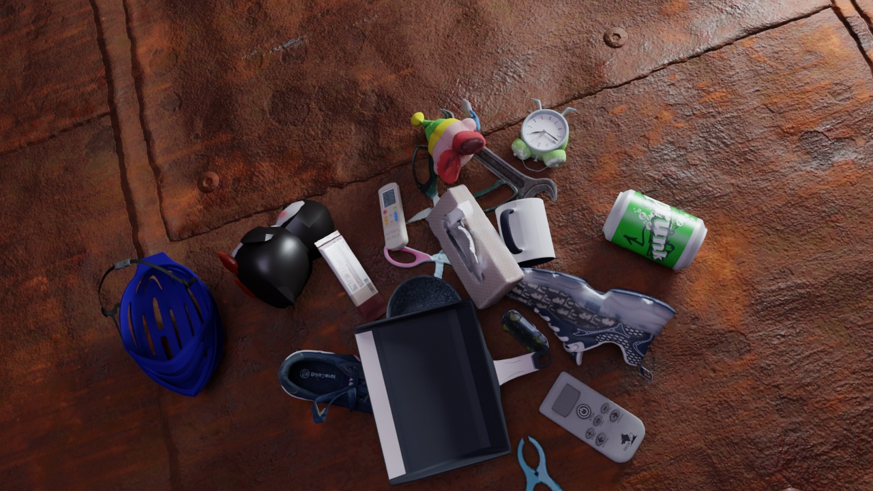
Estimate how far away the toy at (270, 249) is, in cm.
103.5
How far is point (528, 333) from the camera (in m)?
0.98
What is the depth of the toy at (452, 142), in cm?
105.5
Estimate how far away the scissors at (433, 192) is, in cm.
107.1
